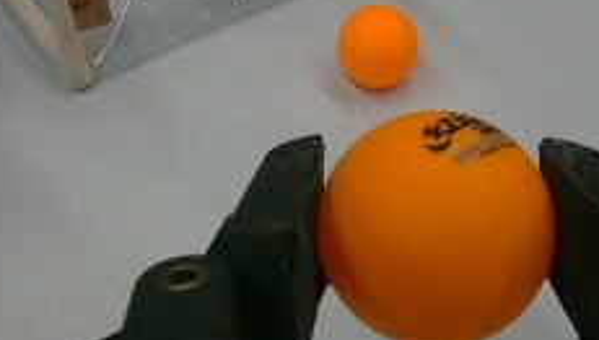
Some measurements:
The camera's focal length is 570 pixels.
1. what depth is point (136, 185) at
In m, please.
0.256 m.
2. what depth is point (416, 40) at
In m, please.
0.262 m.
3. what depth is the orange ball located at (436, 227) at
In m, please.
0.070 m.
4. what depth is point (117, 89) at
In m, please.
0.292 m.
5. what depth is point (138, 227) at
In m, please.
0.244 m.
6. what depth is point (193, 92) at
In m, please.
0.288 m.
